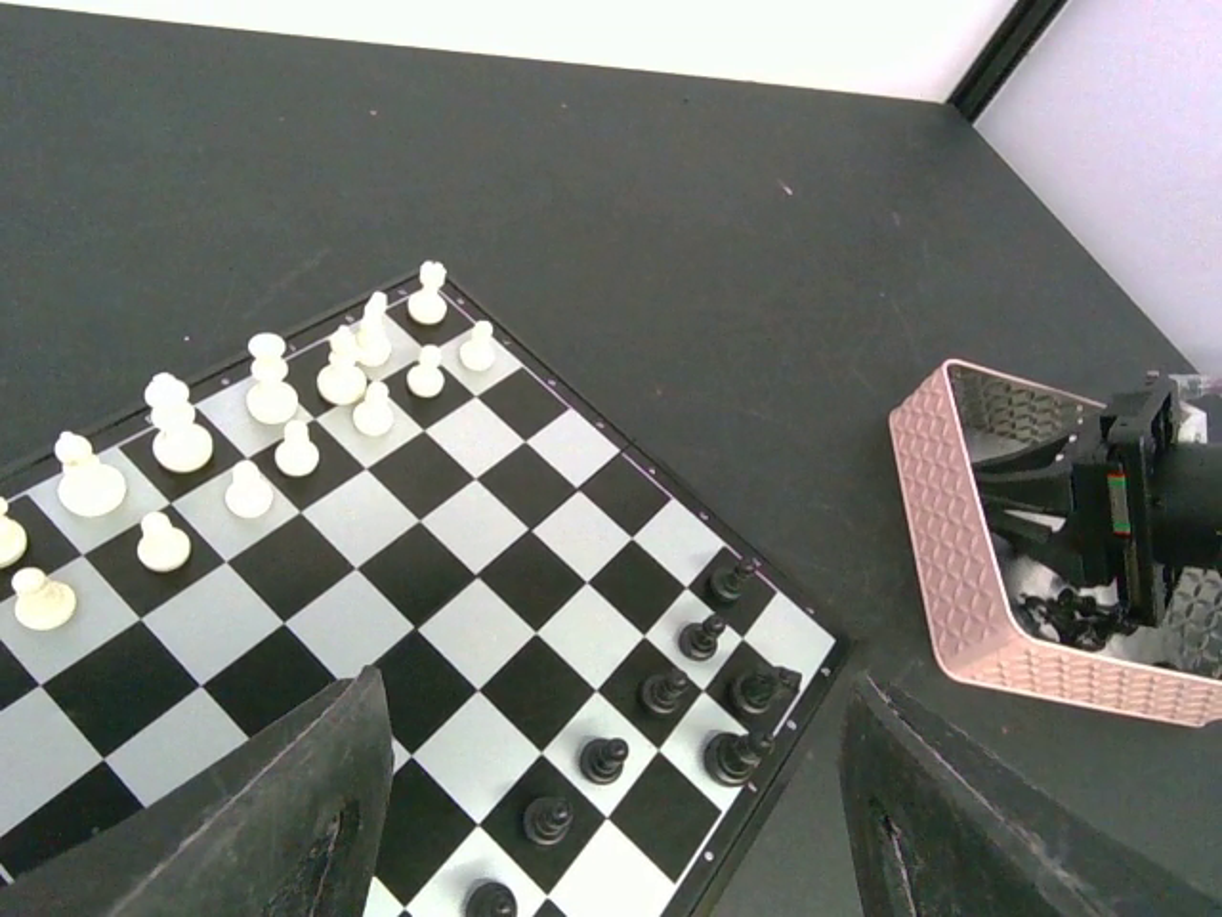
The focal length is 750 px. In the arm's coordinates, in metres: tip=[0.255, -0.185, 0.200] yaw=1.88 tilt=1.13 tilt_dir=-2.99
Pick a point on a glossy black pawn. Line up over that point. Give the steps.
Glossy black pawn: at (548, 816)
Going straight down, the gripper lands at: (436, 900)
Error right in the image ≈ 0.030 m
Error up in the image ≈ 0.025 m
Image right, in the arm's axes = (cos(yaw), sin(yaw)) = (cos(1.88), sin(1.88)) = (-0.304, 0.953)
Image up, in the arm's axes = (-sin(yaw), cos(yaw)) = (-0.953, -0.304)
Move = error right × image right + error up × image up = 0.030 × (-0.304, 0.953) + 0.025 × (-0.953, -0.304) = (-0.033, 0.021) m
Target = tip + move = (0.255, -0.185) + (-0.033, 0.021) = (0.222, -0.164) m
Length of the move = √((-0.033)² + 0.021²) = 0.039 m
Already lined up (within 0.02 m)? 0.039 ≥ 0.02, so no
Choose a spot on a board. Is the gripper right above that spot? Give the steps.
Board: at (493, 553)
Going straight down, the gripper lands at: (436, 900)
Error right in the image ≈ 0.003 m
Error up in the image ≈ 0.122 m
Image right, in the arm's axes = (cos(yaw), sin(yaw)) = (cos(1.88), sin(1.88)) = (-0.304, 0.953)
Image up, in the arm's axes = (-sin(yaw), cos(yaw)) = (-0.953, -0.304)
Move = error right × image right + error up × image up = 0.003 × (-0.304, 0.953) + 0.122 × (-0.953, -0.304) = (-0.117, -0.034) m
Target = tip + move = (0.255, -0.185) + (-0.117, -0.034) = (0.138, -0.219) m
Length of the move = √((-0.117)² + (-0.034)²) = 0.122 m
Lined up (within 0.02 m)? 0.122 ≥ 0.02, so no
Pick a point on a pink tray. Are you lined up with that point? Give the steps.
Pink tray: at (951, 558)
Going straight down, the gripper lands at: (436, 900)
Error right in the image ≈ 0.223 m
Error up in the image ≈ 0.156 m
Image right, in the arm's axes = (cos(yaw), sin(yaw)) = (cos(1.88), sin(1.88)) = (-0.304, 0.953)
Image up, in the arm's axes = (-sin(yaw), cos(yaw)) = (-0.953, -0.304)
Move = error right × image right + error up × image up = 0.223 × (-0.304, 0.953) + 0.156 × (-0.953, -0.304) = (-0.216, 0.165) m
Target = tip + move = (0.255, -0.185) + (-0.216, 0.165) = (0.039, -0.020) m
Length of the move = √((-0.216)² + 0.165²) = 0.272 m
Lined up (within 0.02 m)? 0.272 ≥ 0.02, so no
